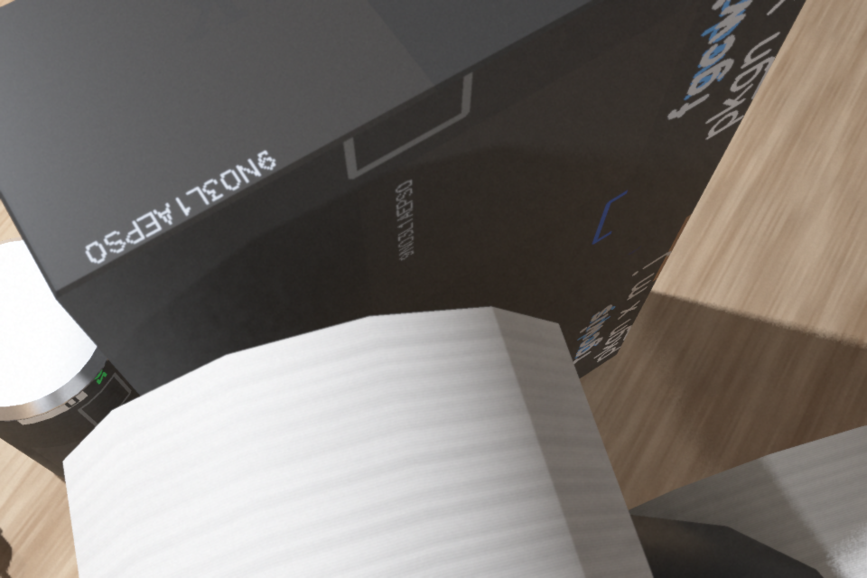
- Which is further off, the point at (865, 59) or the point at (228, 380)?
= point at (865, 59)
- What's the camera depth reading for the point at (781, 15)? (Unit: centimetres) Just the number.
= 23.5
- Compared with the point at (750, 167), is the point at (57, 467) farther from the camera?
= Nope.
